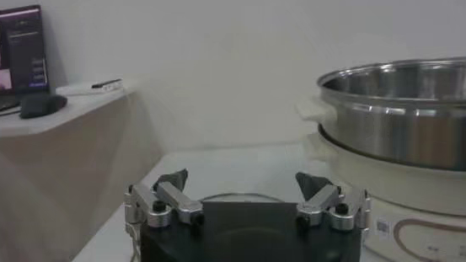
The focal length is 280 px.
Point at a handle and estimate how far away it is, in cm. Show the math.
Position in the image: (313, 110)
Edges: (297, 112), (332, 107)
Span in pixels = √((332 - 297)² + (112 - 107)²) = 35 px
Actual span ≈ 4.8 cm
Distance from the camera = focal length × actual span / span in pixels = 280 × 4.8 / 35 = 38.4 cm
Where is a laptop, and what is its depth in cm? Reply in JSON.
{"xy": [3, 52], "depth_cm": 79.7}
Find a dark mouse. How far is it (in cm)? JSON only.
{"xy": [40, 105], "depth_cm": 53.4}
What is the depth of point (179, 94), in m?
0.782
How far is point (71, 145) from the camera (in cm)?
87.4
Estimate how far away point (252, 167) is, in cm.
64.9
